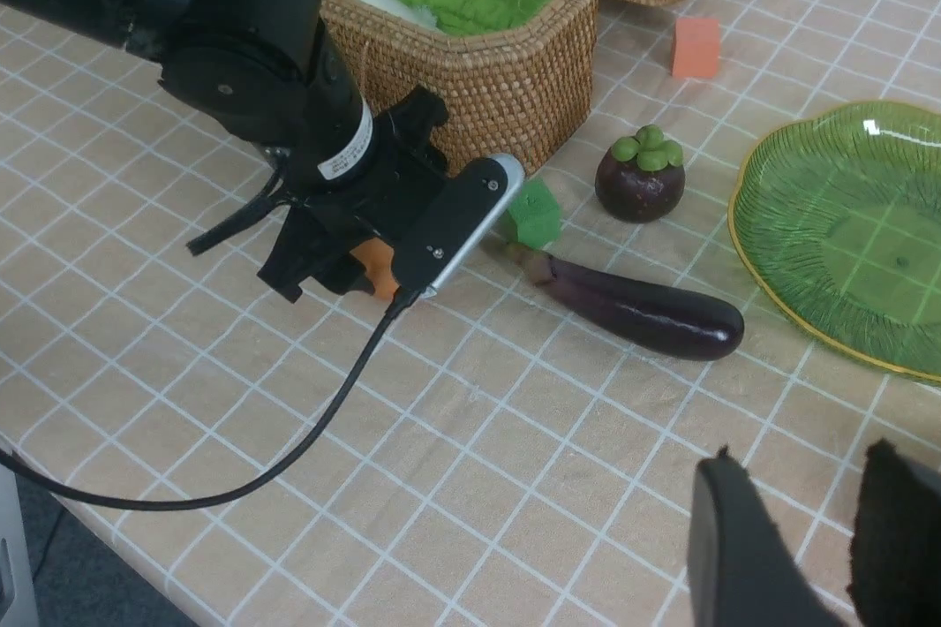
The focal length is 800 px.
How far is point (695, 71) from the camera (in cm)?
68.7
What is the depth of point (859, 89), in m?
0.67
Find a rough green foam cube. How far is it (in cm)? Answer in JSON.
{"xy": [532, 210], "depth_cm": 56.3}
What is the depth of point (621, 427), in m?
0.50
